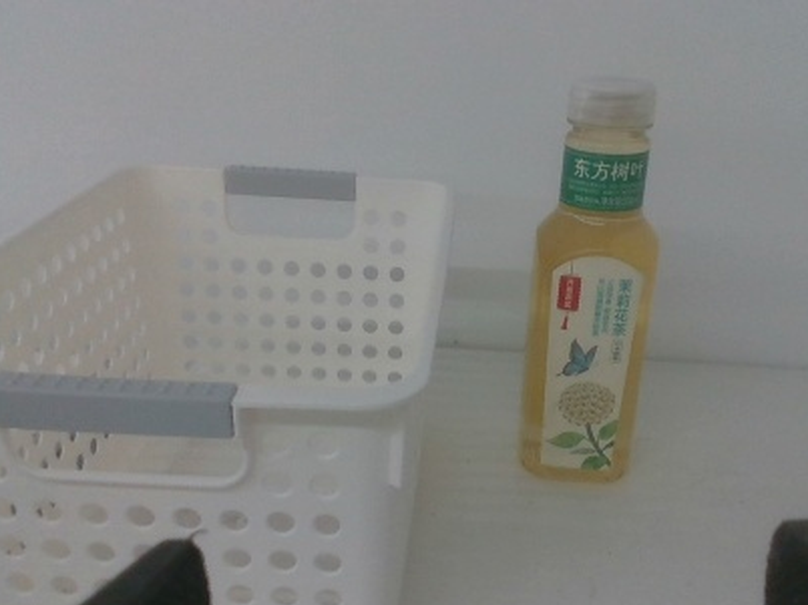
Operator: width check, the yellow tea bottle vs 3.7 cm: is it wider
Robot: yep
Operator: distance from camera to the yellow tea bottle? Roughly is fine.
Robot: roughly 42 cm
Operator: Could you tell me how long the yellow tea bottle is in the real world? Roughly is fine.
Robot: roughly 20 cm
